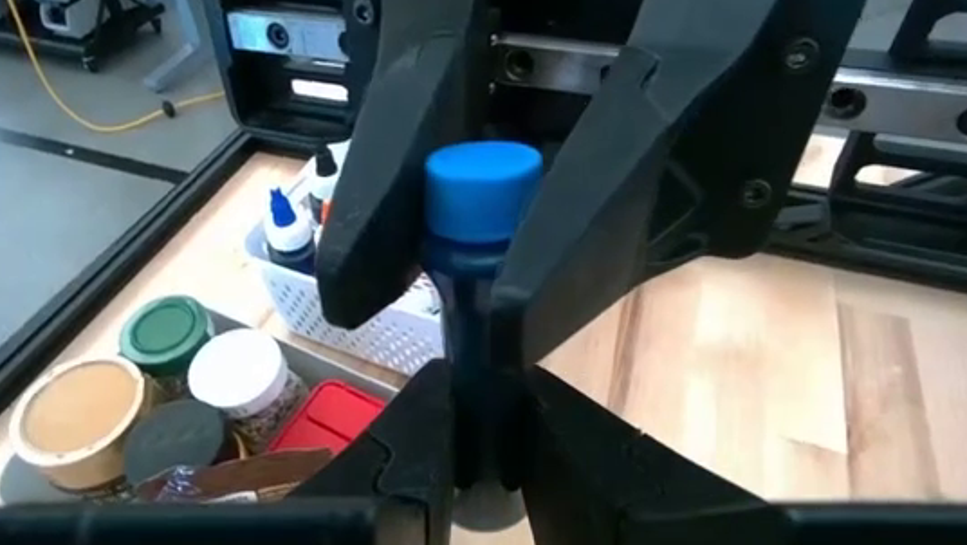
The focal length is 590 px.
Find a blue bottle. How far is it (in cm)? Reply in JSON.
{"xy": [486, 174], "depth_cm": 7.5}
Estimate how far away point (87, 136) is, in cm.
222.9
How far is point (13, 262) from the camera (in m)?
1.773
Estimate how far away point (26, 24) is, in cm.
248.5
